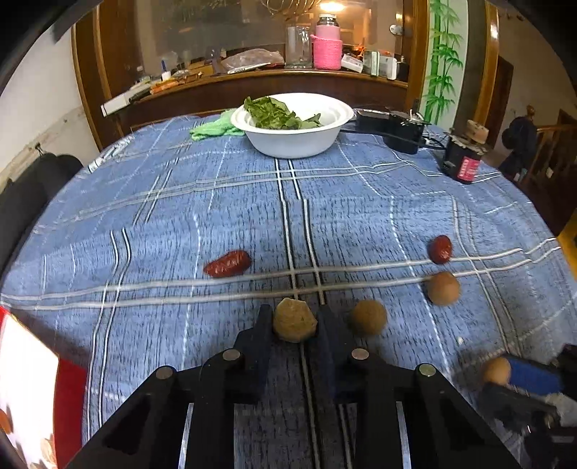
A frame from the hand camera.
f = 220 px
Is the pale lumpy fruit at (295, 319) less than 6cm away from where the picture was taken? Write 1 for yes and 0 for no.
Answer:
0
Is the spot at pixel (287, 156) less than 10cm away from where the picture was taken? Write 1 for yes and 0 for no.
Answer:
0
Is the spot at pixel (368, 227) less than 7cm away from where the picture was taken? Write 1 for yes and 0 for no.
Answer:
0
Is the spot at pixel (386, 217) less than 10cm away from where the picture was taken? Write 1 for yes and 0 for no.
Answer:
0
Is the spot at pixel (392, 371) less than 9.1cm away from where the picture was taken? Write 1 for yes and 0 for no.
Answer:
1
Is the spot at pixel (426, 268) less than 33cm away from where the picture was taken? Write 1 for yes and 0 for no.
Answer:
1
